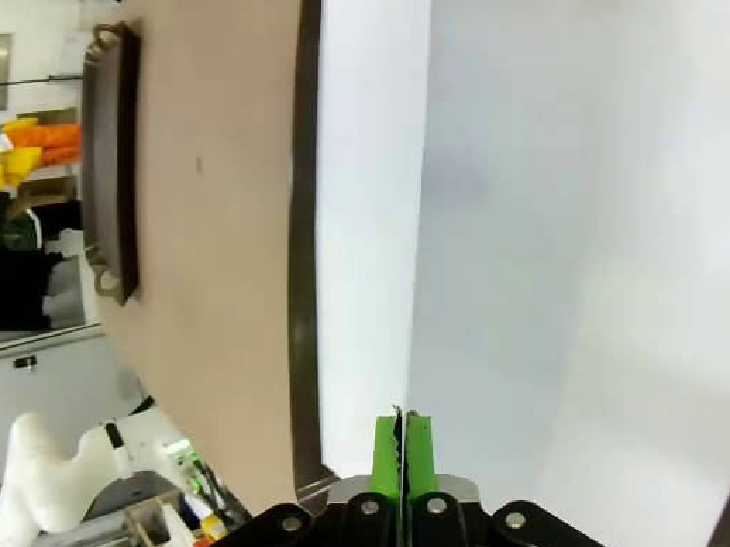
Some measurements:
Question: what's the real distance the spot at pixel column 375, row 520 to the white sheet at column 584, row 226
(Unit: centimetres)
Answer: about 13.8 cm

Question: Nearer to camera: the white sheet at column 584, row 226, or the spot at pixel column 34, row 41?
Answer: the white sheet at column 584, row 226

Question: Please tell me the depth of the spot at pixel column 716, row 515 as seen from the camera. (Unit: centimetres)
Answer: about 14.8 cm

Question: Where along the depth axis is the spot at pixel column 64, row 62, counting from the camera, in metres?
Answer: about 3.204 m

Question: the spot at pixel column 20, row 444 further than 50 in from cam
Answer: no

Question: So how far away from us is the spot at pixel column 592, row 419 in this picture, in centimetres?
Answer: about 19.0 cm

